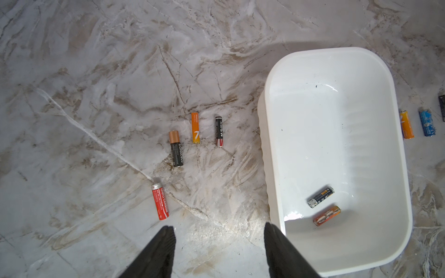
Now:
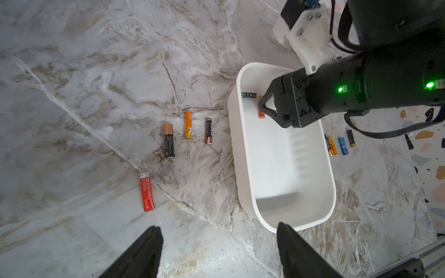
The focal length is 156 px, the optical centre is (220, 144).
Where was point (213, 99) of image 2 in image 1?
[223, 90]
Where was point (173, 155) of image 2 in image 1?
[181, 164]
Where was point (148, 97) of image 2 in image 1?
[151, 103]
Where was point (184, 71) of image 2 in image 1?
[187, 62]
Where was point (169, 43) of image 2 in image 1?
[167, 30]
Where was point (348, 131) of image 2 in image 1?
[442, 97]
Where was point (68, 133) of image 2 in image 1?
[90, 152]
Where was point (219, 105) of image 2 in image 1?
[232, 96]
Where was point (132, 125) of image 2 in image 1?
[140, 136]
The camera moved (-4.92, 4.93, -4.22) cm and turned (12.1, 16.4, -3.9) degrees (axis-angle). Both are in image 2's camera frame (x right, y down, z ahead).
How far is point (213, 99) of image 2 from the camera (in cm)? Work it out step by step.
Match in image 1: (223, 90)
Lens distortion: small
Without the rotation = (223, 90) rotated by (-12.1, -16.4, 3.9) degrees = (181, 123)
Parallax in x = 181 - 213 = -32 px
Pixels from centre = 181 - 220 = -39 px
Depth = (focal length * move right - pixels from centre * move ahead) / parallax = (156 * (-4.92) - (-39) * (-4.22)) / (-32) = (-767.52 - 164.58) / (-32) = -932.1 / (-32) = 29.1 cm
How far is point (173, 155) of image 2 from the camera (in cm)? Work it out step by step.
Match in image 1: (181, 164)
Lens distortion: small
Without the rotation = (181, 164) rotated by (-12.1, -16.4, 3.9) degrees = (122, 199)
Parallax in x = 122 - 173 = -51 px
Pixels from centre = 122 - 220 = -98 px
Depth = (focal length * move right - pixels from centre * move ahead) / parallax = (156 * (-4.92) - (-98) * (-4.22)) / (-51) = (-767.52 - 413.56) / (-51) = -1181.08 / (-51) = 23.2 cm
